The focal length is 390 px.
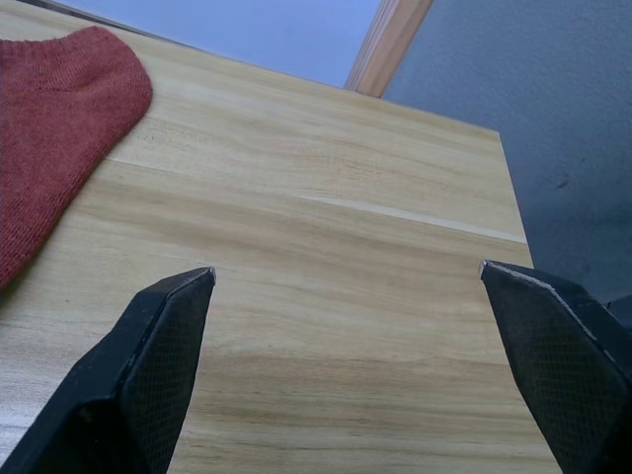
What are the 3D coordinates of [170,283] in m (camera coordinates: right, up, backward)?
(-0.032, -0.011, -0.084)

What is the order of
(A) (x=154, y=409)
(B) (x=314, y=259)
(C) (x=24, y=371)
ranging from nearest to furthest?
(A) (x=154, y=409), (C) (x=24, y=371), (B) (x=314, y=259)

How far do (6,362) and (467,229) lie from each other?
23.4 centimetres

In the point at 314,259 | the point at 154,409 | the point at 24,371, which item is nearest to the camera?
the point at 154,409

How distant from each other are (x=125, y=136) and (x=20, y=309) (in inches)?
4.10

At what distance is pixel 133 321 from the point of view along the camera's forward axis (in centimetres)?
6.9

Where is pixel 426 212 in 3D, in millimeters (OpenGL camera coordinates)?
(67, 13, -236)

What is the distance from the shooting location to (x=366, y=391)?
16.5 cm

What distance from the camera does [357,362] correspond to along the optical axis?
0.559ft

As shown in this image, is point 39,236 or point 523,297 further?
point 39,236

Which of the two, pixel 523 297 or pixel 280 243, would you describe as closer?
pixel 523 297

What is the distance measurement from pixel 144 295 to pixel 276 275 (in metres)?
0.110

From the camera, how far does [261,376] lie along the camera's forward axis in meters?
0.156

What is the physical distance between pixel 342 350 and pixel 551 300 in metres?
0.110

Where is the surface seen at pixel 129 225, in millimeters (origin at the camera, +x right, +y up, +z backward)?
(-88, 4, -181)

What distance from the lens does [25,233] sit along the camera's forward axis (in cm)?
15.7

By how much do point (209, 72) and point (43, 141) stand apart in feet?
0.376

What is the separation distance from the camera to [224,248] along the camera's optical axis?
186 millimetres

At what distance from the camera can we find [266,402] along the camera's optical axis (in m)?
0.152

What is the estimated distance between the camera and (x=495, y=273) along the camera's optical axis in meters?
0.098

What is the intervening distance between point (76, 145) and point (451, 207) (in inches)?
8.49

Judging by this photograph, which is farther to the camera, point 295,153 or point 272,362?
point 295,153

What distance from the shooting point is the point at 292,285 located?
18.3cm
